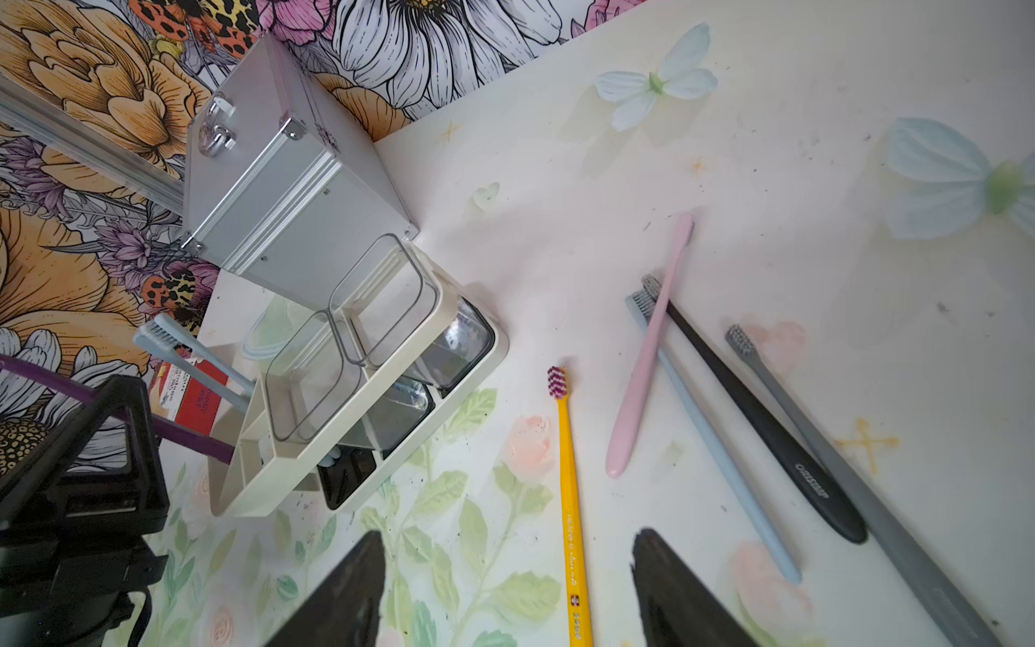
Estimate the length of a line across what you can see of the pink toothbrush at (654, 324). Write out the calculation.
Actual size ≈ 19.9 cm
Edge pixels: (612, 478), (686, 212)
Apparent size = √((686 - 612)² + (478 - 212)²) = 276 px
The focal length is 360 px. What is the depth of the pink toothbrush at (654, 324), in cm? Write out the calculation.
Depth = focal length · actual size / apparent size = 360 · 19.9 / 276 = 26.0 cm
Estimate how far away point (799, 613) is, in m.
0.190
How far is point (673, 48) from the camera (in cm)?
34.7
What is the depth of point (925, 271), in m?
0.210
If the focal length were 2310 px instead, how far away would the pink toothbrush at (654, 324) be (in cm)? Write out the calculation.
Depth = focal length · actual size / apparent size = 2310 · 19.9 / 276 = 166.6 cm
